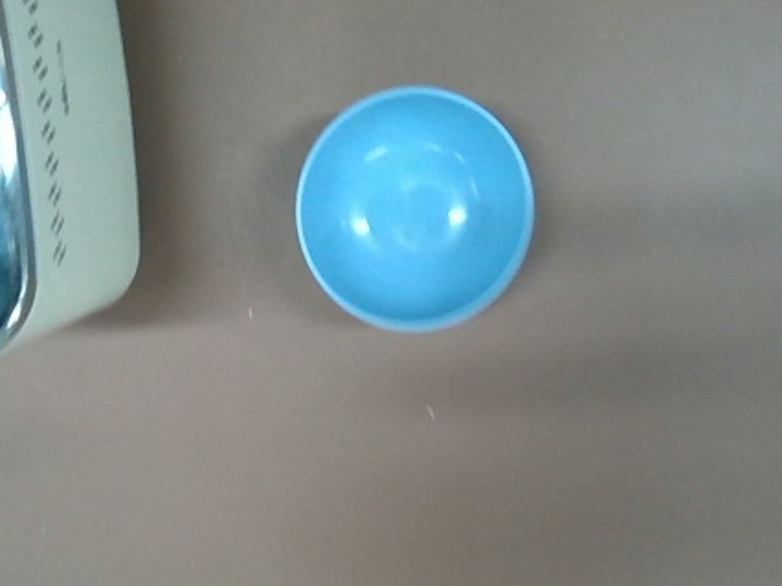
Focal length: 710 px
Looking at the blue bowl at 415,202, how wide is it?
13.7 centimetres
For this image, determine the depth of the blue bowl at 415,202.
44.4 centimetres
